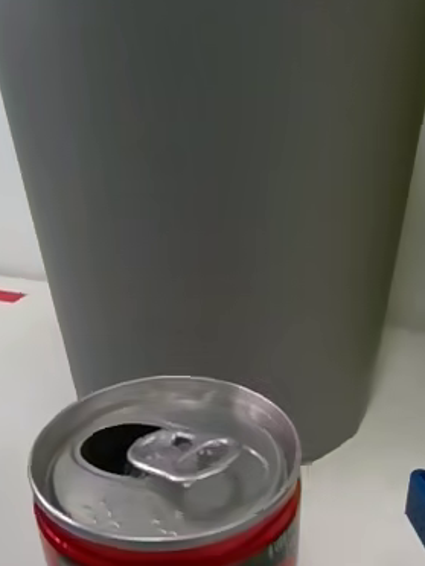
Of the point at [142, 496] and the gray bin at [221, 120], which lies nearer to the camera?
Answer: point at [142, 496]
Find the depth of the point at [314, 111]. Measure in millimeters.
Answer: 199
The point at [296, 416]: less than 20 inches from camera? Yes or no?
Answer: yes
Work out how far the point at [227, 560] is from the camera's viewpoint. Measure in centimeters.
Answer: 9
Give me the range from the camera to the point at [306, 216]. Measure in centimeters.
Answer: 22
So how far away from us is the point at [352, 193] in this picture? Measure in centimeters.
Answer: 22
